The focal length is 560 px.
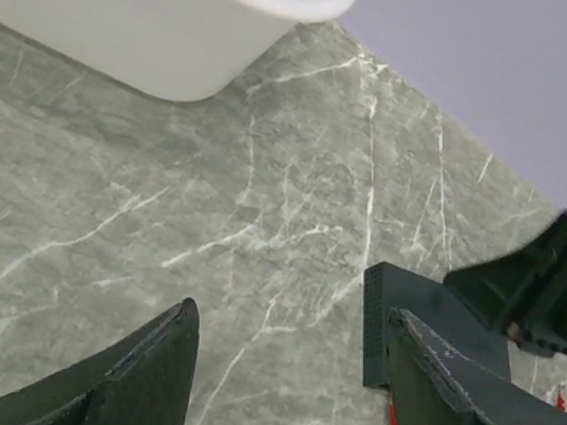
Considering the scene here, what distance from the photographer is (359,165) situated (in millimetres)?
525

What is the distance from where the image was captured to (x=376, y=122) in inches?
22.23

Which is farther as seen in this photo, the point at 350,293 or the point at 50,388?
the point at 350,293

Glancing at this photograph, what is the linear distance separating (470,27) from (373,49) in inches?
4.01

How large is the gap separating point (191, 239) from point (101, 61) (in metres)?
0.132

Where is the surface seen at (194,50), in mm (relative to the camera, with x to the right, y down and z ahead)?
(-55, -100, 360)

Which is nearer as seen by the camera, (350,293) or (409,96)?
(350,293)

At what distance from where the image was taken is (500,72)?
0.590m

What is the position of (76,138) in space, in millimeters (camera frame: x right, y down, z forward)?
(-133, -47, 375)

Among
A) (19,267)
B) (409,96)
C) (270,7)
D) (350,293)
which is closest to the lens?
(270,7)

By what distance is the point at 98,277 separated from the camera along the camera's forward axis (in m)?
0.346

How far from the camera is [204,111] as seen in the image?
44.5 cm

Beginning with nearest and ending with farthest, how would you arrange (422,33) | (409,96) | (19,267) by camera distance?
(19,267) < (422,33) < (409,96)

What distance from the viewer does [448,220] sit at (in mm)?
573

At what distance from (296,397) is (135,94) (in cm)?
24.5

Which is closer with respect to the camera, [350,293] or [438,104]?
[350,293]

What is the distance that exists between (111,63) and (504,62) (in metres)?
0.398

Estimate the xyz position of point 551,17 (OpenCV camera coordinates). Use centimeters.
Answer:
(25.4, -18.4, 52.9)

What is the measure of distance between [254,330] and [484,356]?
0.736 ft

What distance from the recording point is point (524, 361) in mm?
558

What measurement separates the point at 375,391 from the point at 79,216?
254 millimetres

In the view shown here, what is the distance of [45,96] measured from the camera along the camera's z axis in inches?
14.71

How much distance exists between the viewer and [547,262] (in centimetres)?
37.3
